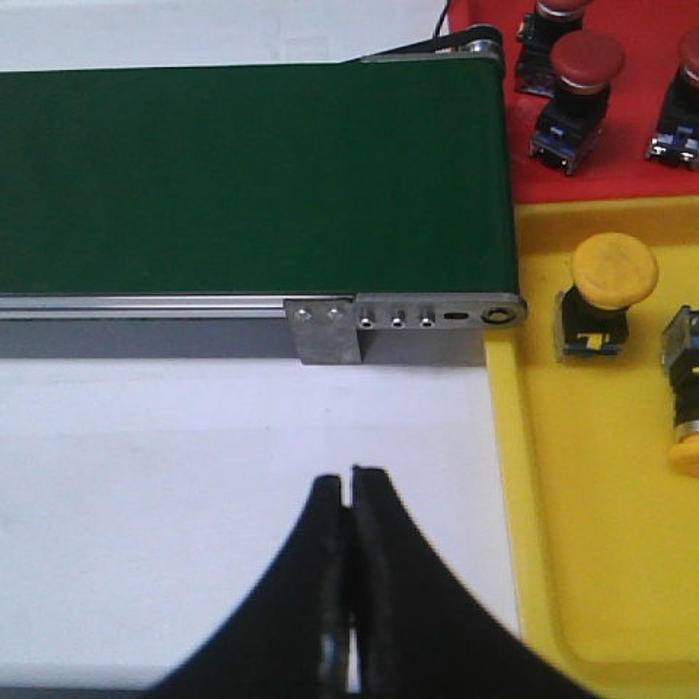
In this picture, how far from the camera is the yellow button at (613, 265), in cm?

~32.4 centimeters

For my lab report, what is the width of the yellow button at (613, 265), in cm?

~3.7 centimeters

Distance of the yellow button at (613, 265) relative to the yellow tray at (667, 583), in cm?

~14.8 centimeters

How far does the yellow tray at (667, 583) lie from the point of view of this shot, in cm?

~33.2 centimeters

